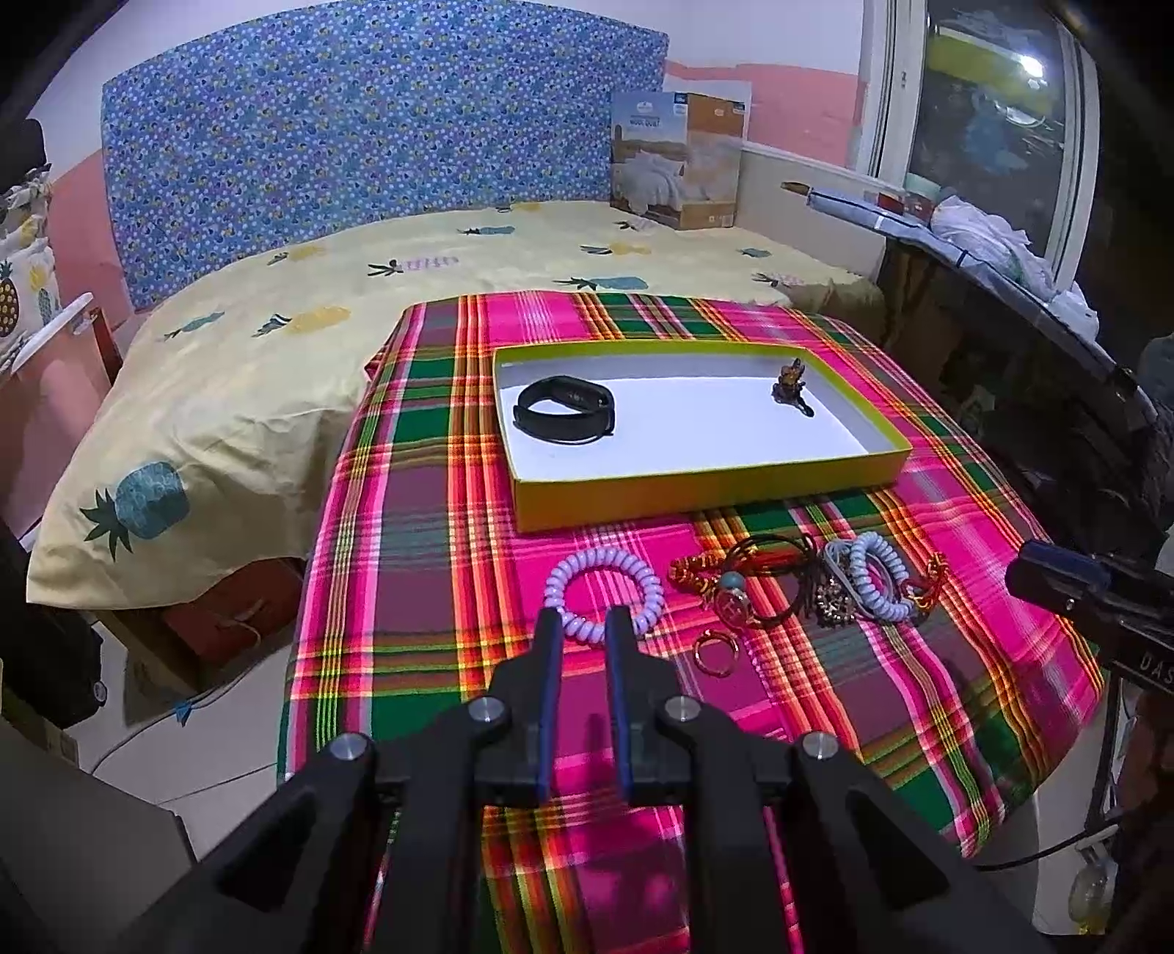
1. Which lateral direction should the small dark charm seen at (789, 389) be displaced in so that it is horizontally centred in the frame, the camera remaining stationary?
Left.
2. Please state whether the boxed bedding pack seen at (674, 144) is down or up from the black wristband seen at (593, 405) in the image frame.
Up.
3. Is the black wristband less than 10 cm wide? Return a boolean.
True
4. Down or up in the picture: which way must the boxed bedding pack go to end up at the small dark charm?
Down.
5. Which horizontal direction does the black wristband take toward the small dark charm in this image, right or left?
Right.
